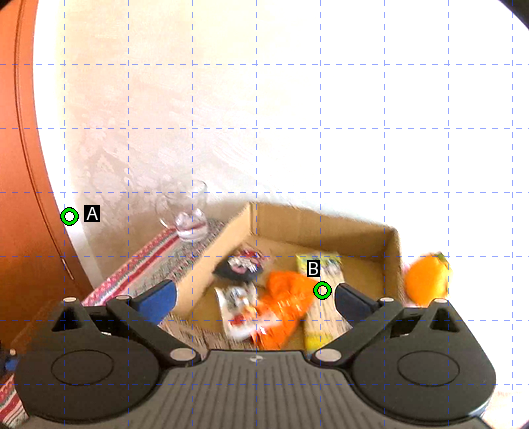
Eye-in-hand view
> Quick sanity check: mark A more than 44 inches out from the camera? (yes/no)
no
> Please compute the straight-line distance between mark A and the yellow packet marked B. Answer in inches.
34.8 inches
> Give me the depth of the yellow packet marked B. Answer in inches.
11.9 inches
